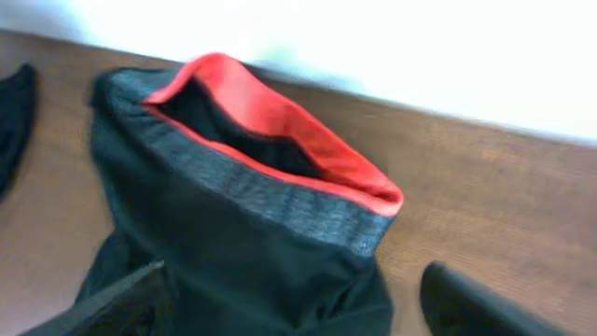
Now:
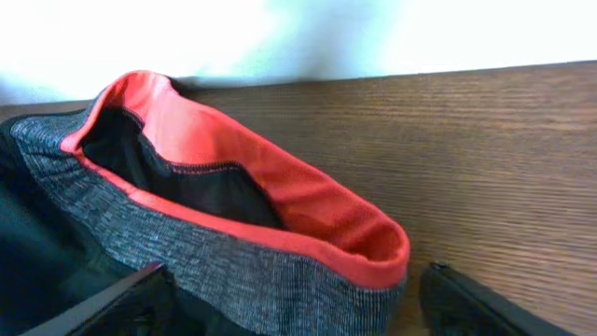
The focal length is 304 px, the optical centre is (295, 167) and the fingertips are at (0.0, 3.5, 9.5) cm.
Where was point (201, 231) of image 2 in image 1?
[268, 177]
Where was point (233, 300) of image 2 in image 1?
[293, 218]
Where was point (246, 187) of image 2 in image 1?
[299, 155]
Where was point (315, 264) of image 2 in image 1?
[355, 201]
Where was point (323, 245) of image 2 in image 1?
[360, 192]
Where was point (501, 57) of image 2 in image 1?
[464, 108]
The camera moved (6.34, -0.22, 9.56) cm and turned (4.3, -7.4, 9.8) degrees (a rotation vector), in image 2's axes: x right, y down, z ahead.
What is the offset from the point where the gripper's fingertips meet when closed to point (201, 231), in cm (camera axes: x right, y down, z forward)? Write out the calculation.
In image 1: (268, 177)
Lens distortion: small
Corrected for the turn = (268, 177) rotated by (-4.3, 7.4, -9.8) degrees = (311, 201)
Shift in x = 311 − 201 = 110 px
Pixels from centre = 311 − 295 = 16 px
Depth = (focal length × move right − pixels from centre × move ahead) ÷ shift = (304 × 6.34 − 16 × 9.56) ÷ 110 = (1927.36 − 152.96) ÷ 110 = 1774.4 ÷ 110 = 16.1 cm
Right of the camera = (x − centre x) × depth ÷ focal length = (201 − 295) × 16.1 ÷ 304 = -5.0 cm
Down from the camera = (y − centre y) × depth ÷ focal length = (231 − 167) × 16.1 ÷ 304 = 3.4 cm
From the fingertips = (right, down, depth) − fingertips = (-5.0, 3.4, 16.1) − (0.0, 3.5, 9.5) = (-5.0, -0.1, 6.6) cm
Between the fingers? no
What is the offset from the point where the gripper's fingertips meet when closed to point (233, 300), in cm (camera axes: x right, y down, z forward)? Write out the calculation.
In image 1: (293, 218)
Lens distortion: small
Corrected for the turn = (293, 218) rotated by (-4.3, 7.4, -9.8) degrees = (344, 239)
Shift in x = 344 − 233 = 111 px
Pixels from centre = 344 − 295 = 49 px
Depth = (focal length × move right − pixels from centre × move ahead) ÷ shift = (304 × 6.34 − 49 × 9.56) ÷ 111 = (1927.36 − 468.44) ÷ 111 = 1458.92 ÷ 111 = 13.1 cm
Right of the camera = (x − centre x) × depth ÷ focal length = (233 − 295) × 13.1 ÷ 304 = -2.7 cm
Down from the camera = (y − centre y) × depth ÷ focal length = (300 − 167) × 13.1 ÷ 304 = 5.7 cm
From the fingertips = (right, down, depth) − fingertips = (-2.7, 5.7, 13.1) − (0.0, 3.5, 9.5) = (-2.7, 2.2, 3.6) cm
Between the fingers? no
